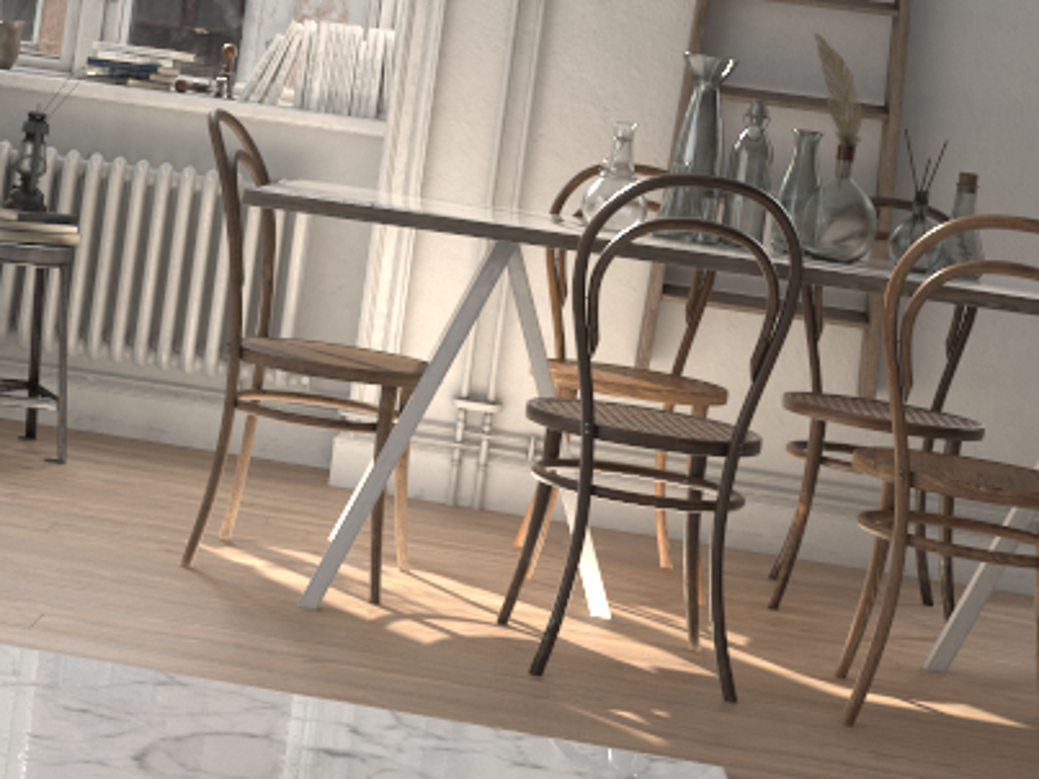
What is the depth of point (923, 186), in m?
4.565
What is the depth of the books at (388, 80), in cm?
622.4
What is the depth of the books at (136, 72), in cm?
631.1
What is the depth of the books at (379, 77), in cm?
623.0
